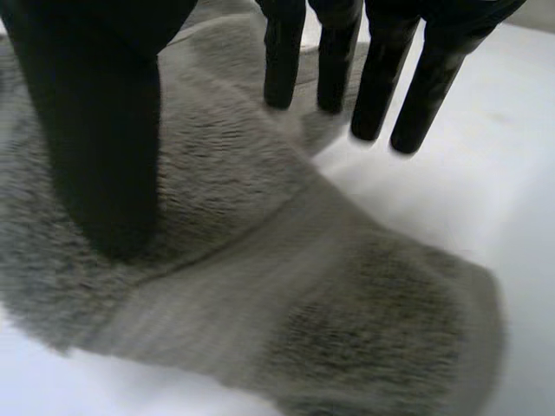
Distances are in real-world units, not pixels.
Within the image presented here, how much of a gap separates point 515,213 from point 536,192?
0.036m

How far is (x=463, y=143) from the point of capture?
1.125ft

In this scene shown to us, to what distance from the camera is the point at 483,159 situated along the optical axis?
0.330 metres

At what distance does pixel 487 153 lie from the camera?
334mm

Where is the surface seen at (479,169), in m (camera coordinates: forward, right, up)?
(0.322, 0.194, 0.034)

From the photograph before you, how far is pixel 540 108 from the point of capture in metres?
0.375

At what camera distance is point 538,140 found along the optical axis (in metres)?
0.344

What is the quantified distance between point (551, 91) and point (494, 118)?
0.098 meters

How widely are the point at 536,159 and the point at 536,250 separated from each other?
0.365 ft

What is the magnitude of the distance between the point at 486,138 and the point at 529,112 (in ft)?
0.251

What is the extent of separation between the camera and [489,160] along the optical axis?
0.329 metres

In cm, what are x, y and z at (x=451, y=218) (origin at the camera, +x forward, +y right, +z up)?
(28.9, 15.0, -1.2)

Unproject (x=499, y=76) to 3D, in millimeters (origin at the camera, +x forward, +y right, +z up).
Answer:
(414, 275, 157)

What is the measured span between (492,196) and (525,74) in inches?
8.88

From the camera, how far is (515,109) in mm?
375

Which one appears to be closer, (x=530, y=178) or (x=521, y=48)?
(x=530, y=178)

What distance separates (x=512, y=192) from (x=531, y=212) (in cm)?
2.3

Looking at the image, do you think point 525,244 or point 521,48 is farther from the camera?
point 521,48

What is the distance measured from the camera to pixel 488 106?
1.240 ft

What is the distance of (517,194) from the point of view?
11.91 inches
